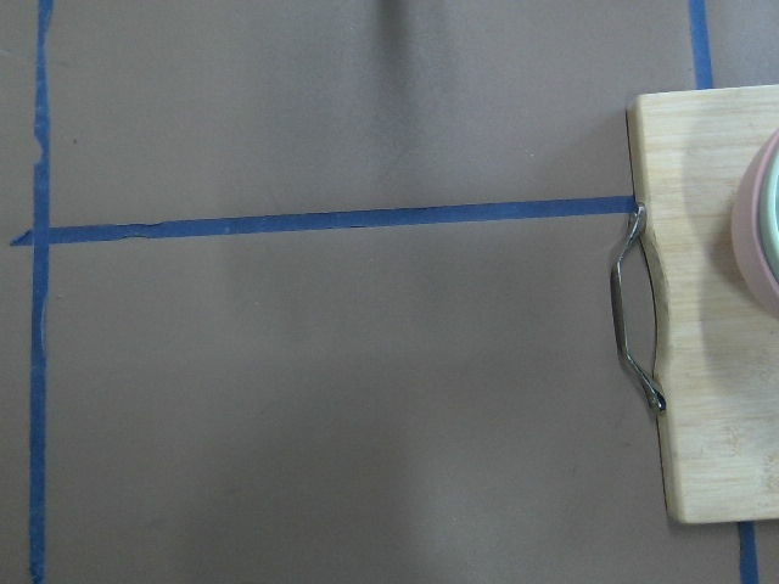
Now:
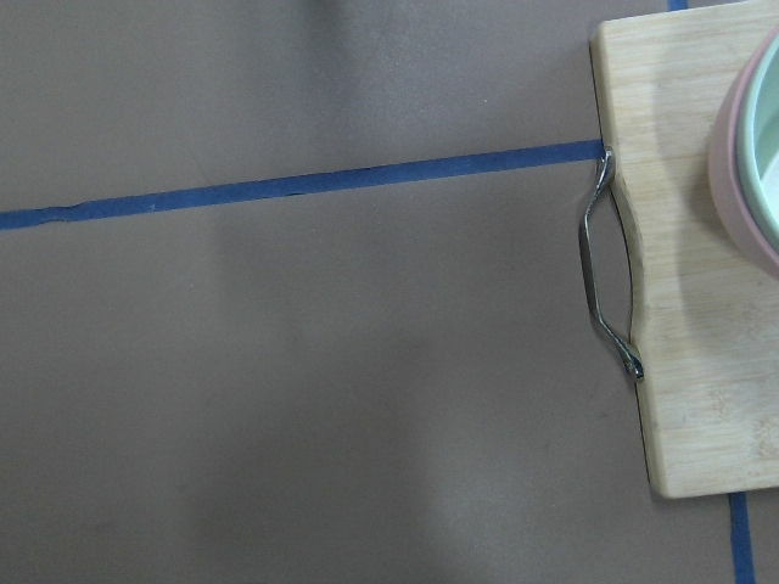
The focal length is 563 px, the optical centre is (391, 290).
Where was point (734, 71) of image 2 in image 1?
[754, 144]
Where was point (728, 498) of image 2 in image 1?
[737, 527]
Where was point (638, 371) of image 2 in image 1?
[661, 404]
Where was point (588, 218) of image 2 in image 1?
[620, 264]
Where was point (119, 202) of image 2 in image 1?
[197, 224]
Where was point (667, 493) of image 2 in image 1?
[684, 518]
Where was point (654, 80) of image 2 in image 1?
[683, 148]
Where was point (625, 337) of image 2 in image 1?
[649, 374]
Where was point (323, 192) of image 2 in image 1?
[382, 227]
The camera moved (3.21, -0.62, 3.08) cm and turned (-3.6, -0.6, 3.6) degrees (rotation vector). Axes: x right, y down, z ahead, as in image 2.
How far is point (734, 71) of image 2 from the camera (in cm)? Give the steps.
Same point in image 1: (754, 144)
Lens distortion: small
With the camera's turn undone = (754, 144) rotated by (3.6, 0.6, -3.6) degrees = (758, 81)
Shift in x = 758 - 734 = 24 px
Pixels from centre = 758 - 391 = 367 px
Depth = (focal length * move right - pixels from centre * move ahead) / shift = (563 * 3.21 - 367 * 3.08) / 24 = (1807.23 - 1130.36) / 24 = 676.87 / 24 = 28.2 cm
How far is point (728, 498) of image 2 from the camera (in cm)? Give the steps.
Same point in image 1: (737, 527)
Lens distortion: small
With the camera's turn undone = (737, 527) rotated by (3.6, 0.6, -3.6) degrees = (750, 466)
Shift in y = 466 - 498 = -32 px
Pixels from centre = 466 - 290 = 176 px
Depth = (focal length * move down - pixels from centre * move ahead) / shift = (563 * (-0.62) - 176 * 3.08) / (-32) = (-349.06 - 542.08) / (-32) = -891.14 / (-32) = 27.8 cm
